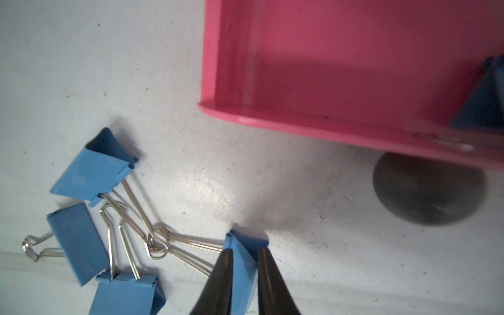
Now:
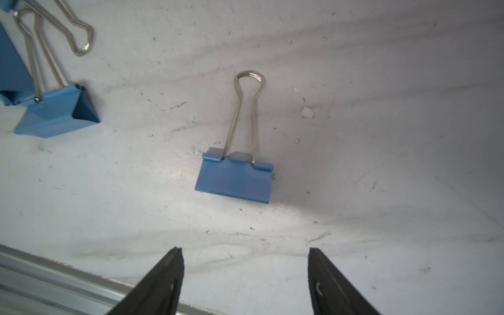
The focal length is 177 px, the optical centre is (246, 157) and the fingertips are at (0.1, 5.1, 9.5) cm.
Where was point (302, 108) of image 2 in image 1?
out of view
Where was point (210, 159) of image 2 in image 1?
out of view
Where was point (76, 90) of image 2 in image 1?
[152, 288]
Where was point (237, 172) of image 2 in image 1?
out of view
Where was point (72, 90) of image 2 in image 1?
[149, 288]
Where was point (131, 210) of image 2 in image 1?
out of view
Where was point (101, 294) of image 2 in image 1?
out of view
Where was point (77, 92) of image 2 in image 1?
[152, 290]
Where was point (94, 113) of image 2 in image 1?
[163, 297]
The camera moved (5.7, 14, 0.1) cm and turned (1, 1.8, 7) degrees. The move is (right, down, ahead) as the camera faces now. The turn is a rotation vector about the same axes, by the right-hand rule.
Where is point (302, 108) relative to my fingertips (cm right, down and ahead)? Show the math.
In image 1: out of view, so can't triangulate
Depth by eye ≈ 11.7 cm
Right of the camera = (x − centre x) × depth / focal length = (302 − 246) × 11.7 / 177 = 3.7 cm
Down from the camera = (y − centre y) × depth / focal length = (108 − 157) × 11.7 / 177 = -3.2 cm
Offset = (right, down, depth) − fingertips = (3.7, -3.2, 11.7) − (0.1, 5.1, 9.5) = (3.6, -8.3, 2.2) cm
If I closed now, would that point be between the fingertips? no
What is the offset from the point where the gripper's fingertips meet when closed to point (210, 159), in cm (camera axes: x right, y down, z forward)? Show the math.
In image 1: out of view, so can't triangulate
Depth by eye ≈ 12.4 cm
Right of the camera = (x − centre x) × depth / focal length = (210 − 246) × 12.4 / 177 = -2.5 cm
Down from the camera = (y − centre y) × depth / focal length = (159 − 157) × 12.4 / 177 = 0.1 cm
Offset = (right, down, depth) − fingertips = (-2.5, 0.1, 12.4) − (0.1, 5.1, 9.5) = (-2.6, -5.0, 2.9) cm
If I closed now, would that point be between the fingertips? no
